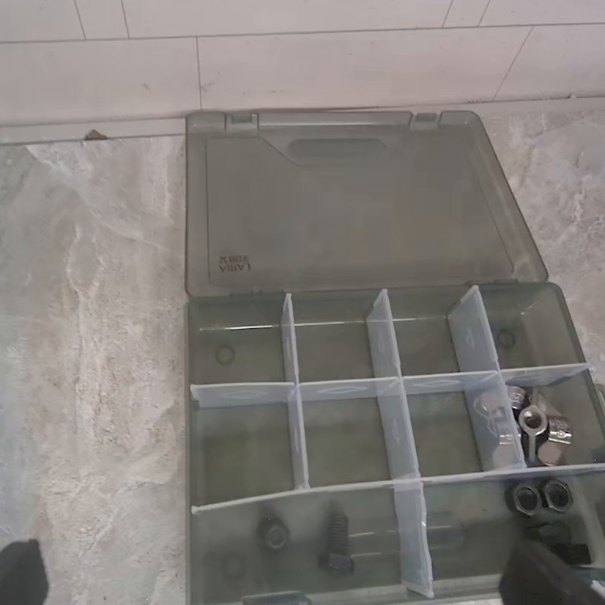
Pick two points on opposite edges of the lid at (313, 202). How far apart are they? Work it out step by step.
Physical size ≈ 31.5 cm
Edge pixels: (187, 204), (514, 201)
Size in the image = sqrt((514 - 187)^2 + (204 - 201)^2) = 327 px
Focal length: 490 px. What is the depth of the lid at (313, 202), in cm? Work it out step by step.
Distance = focal length * physical size / size in the image = 490 * 31.5 / 327 = 47.2 cm
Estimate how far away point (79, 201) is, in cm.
44.7
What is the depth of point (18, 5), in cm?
39.5
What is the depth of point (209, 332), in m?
0.403
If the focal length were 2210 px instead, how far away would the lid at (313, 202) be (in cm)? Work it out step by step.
Distance = focal length * physical size / size in the image = 2210 * 31.5 / 327 = 212.9 cm
